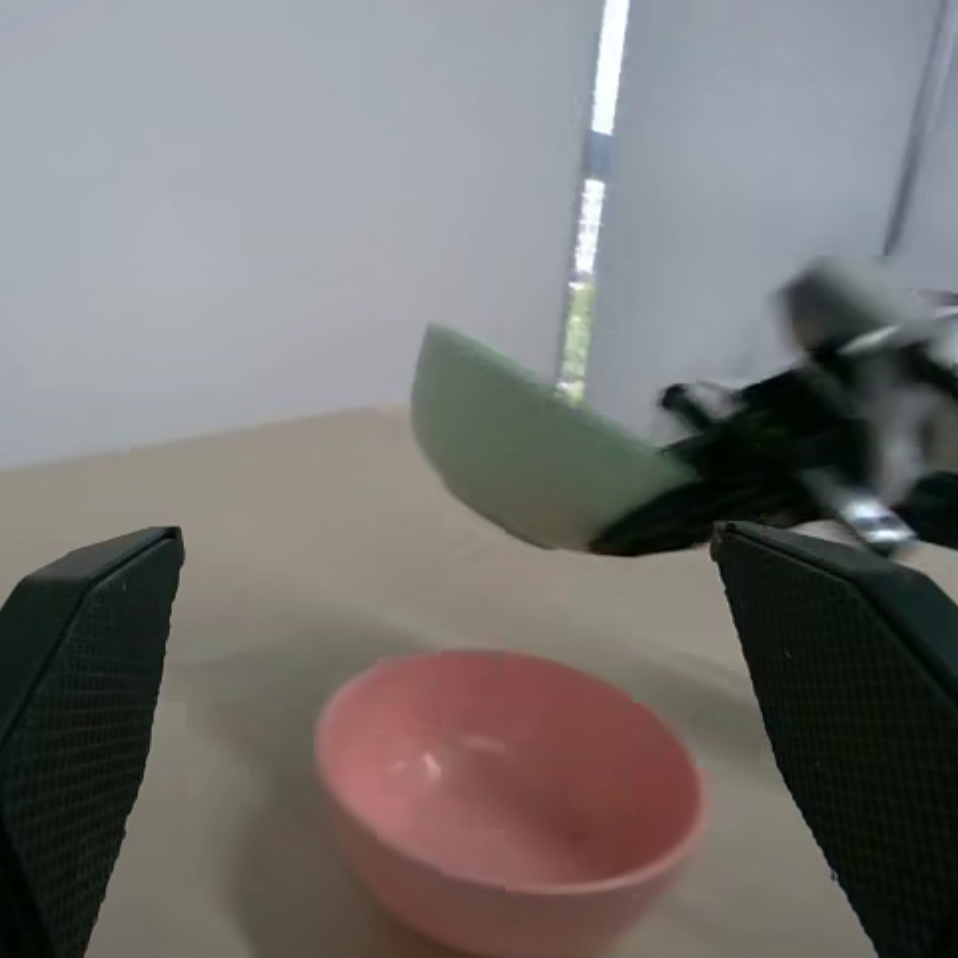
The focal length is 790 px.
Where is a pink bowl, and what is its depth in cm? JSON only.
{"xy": [517, 807], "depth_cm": 30.9}
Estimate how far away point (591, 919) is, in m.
0.224
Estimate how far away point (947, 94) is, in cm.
115.2
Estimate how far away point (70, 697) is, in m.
0.067
